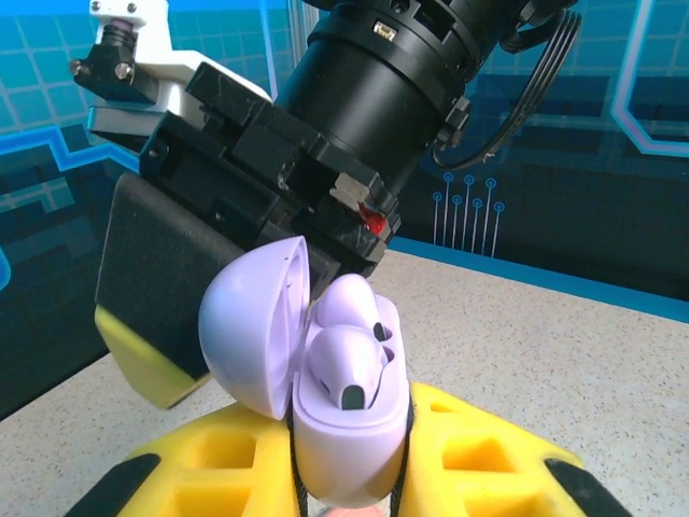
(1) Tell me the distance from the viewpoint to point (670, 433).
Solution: 41cm
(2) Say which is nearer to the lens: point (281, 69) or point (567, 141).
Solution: point (567, 141)
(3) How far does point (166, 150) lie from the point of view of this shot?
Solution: 11cm
